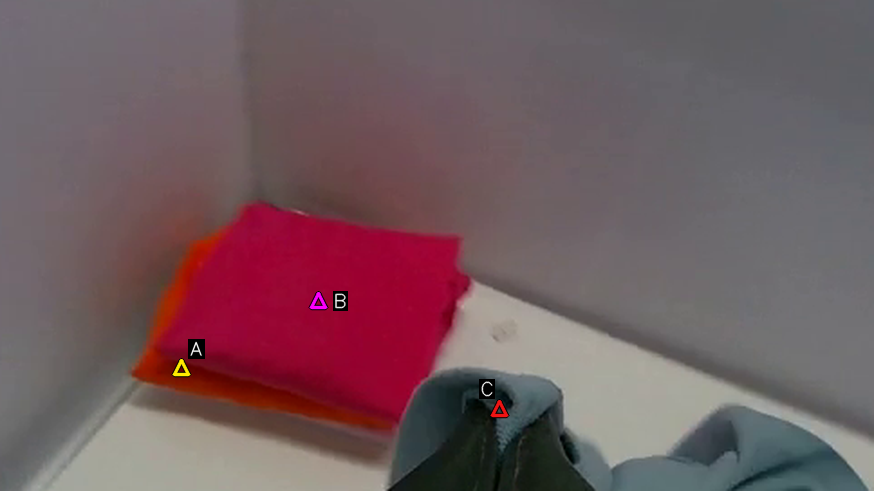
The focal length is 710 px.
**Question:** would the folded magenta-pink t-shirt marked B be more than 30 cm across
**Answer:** no

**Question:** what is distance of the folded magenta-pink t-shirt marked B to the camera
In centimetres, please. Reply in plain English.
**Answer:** 59.4 cm or so.

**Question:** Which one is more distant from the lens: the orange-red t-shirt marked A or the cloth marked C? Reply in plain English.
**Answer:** Probably the orange-red t-shirt.

